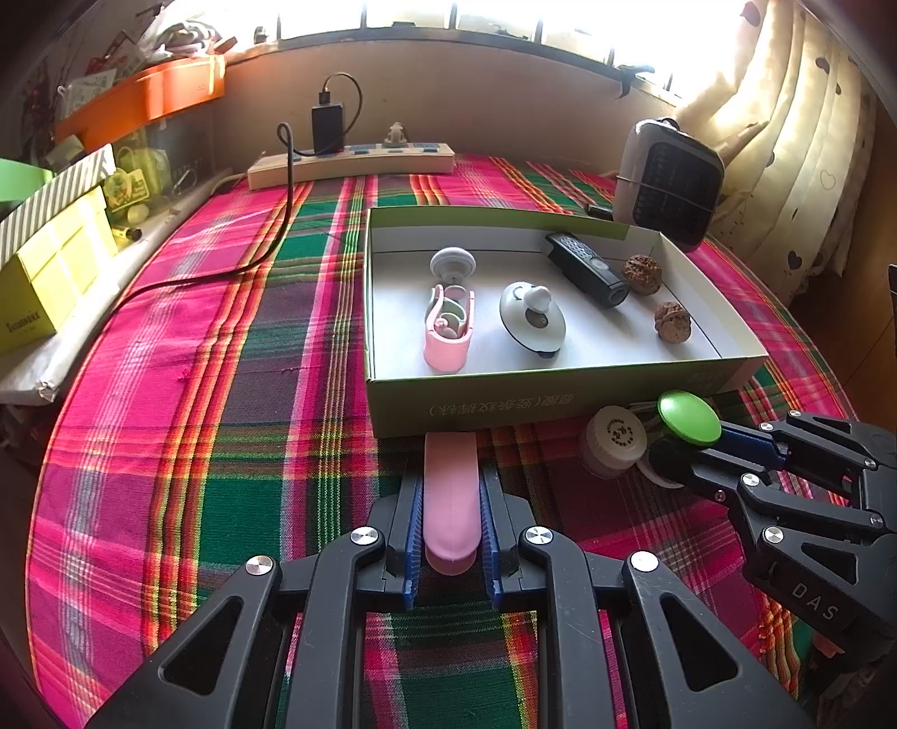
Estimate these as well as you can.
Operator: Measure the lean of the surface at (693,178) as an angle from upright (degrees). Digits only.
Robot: 7
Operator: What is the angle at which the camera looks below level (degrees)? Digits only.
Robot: 48
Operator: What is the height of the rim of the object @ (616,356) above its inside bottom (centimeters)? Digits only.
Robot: 4
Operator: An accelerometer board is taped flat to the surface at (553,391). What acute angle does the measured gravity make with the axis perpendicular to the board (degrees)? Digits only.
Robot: 90
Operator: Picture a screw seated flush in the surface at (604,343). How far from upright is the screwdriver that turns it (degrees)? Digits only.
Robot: 0
